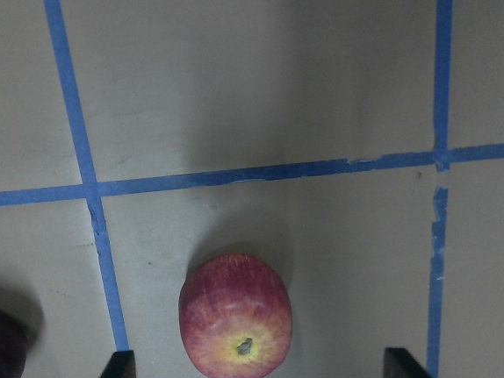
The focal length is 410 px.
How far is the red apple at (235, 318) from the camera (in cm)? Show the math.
Actual span ≈ 6.9 cm
Edge pixels: (179, 318), (291, 318)
Span in the image = 291 - 179 = 112 px
Distance = focal length * actual span / span in the image = 410 * 6.9 / 112 = 25.3 cm
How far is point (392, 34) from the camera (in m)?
0.251
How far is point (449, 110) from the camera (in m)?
0.265
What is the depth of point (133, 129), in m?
0.266
